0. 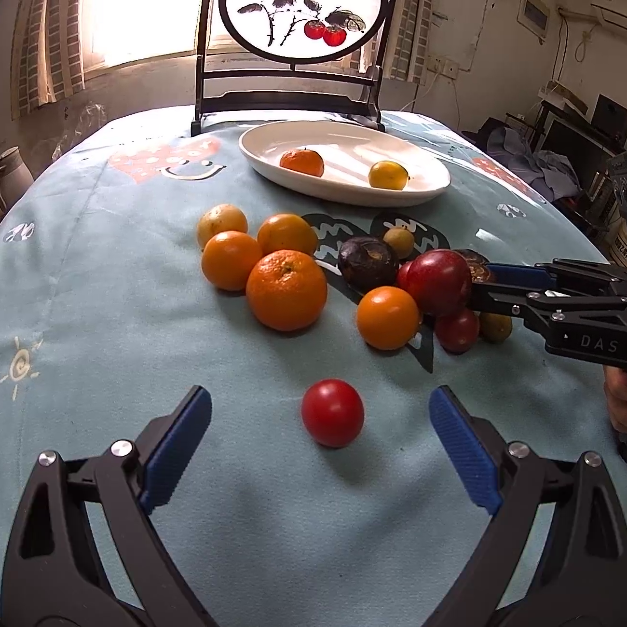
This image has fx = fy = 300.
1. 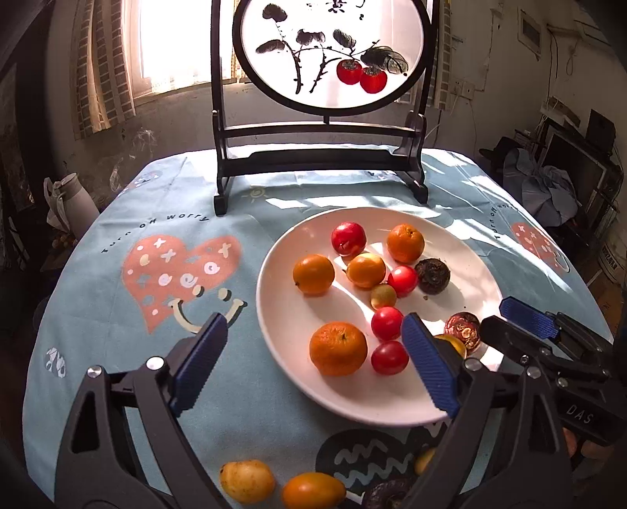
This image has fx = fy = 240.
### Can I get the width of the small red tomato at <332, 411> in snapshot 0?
2.8 cm

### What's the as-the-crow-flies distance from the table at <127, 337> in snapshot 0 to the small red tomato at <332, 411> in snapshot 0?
12.6 cm

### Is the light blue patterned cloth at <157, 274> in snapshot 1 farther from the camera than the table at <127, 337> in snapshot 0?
Yes

